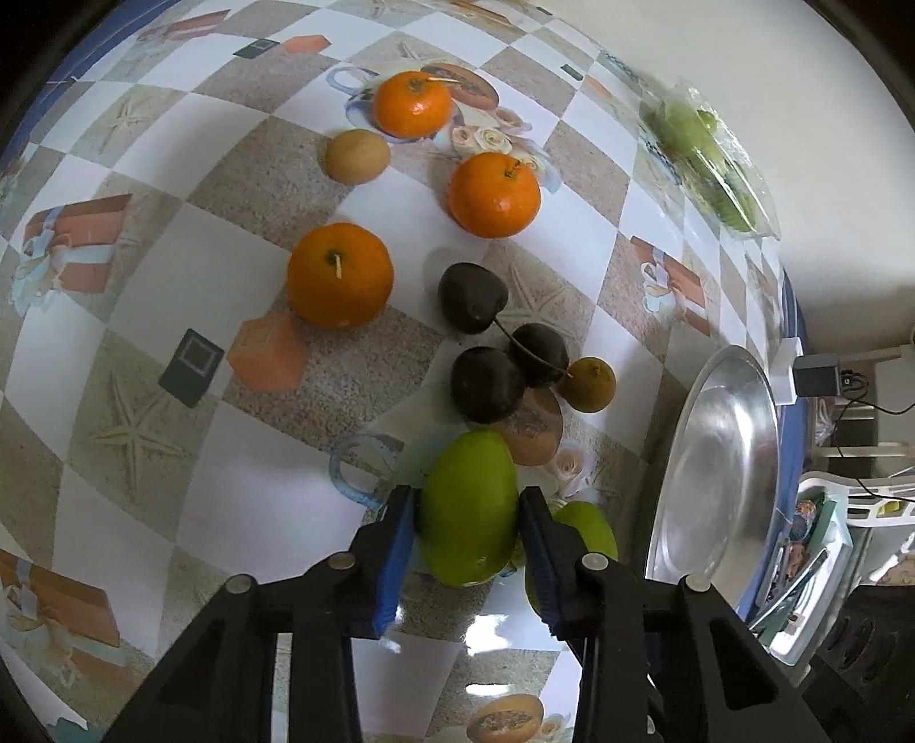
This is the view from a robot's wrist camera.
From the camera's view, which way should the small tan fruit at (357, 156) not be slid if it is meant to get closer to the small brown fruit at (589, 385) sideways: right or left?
left

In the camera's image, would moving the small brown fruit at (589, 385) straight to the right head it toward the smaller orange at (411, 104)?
no

